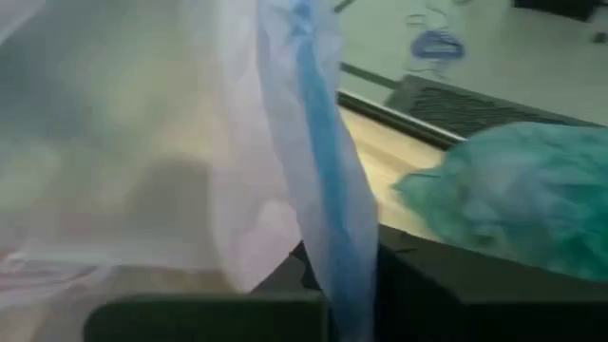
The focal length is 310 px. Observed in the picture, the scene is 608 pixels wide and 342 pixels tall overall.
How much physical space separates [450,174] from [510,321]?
1.360 ft

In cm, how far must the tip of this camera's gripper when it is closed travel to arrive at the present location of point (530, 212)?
28.9

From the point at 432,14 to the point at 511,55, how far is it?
0.641 meters

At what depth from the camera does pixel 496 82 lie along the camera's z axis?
65.58 inches

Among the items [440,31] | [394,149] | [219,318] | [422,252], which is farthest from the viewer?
[440,31]

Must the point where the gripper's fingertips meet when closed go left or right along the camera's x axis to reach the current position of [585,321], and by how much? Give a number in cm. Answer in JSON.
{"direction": "right", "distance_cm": 2.0}

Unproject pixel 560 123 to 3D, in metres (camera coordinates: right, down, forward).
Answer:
(0.624, -0.123, 0.748)

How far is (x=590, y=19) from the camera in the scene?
1.830m

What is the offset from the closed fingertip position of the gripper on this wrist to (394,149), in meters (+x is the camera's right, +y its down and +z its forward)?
(0.142, -0.059, 0.419)

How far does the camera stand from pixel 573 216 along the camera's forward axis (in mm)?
278

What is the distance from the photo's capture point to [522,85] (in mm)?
1622

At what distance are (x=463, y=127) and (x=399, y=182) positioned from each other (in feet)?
1.414

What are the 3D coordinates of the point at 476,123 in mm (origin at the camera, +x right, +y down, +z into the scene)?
(437, -128, 784)

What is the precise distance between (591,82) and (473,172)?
70.86 inches

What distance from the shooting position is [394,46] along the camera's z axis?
1.989m

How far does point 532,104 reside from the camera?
1535mm

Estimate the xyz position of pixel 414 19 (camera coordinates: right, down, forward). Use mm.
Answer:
(762, -1076, 2141)

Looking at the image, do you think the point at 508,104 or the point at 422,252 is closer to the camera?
the point at 422,252

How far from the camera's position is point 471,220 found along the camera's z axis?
0.385 m

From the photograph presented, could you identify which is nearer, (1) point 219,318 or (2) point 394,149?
(1) point 219,318

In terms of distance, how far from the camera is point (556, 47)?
1759 millimetres

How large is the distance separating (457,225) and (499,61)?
1.802 m

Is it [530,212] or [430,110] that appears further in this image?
[430,110]

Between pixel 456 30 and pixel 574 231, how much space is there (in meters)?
2.116

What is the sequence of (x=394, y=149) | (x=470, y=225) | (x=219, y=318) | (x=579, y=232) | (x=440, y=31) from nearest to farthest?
(x=219, y=318), (x=579, y=232), (x=470, y=225), (x=394, y=149), (x=440, y=31)

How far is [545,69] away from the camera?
166.7 cm

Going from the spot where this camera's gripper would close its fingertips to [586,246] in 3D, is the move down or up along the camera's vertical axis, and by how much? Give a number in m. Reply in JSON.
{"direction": "down", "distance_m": 0.047}
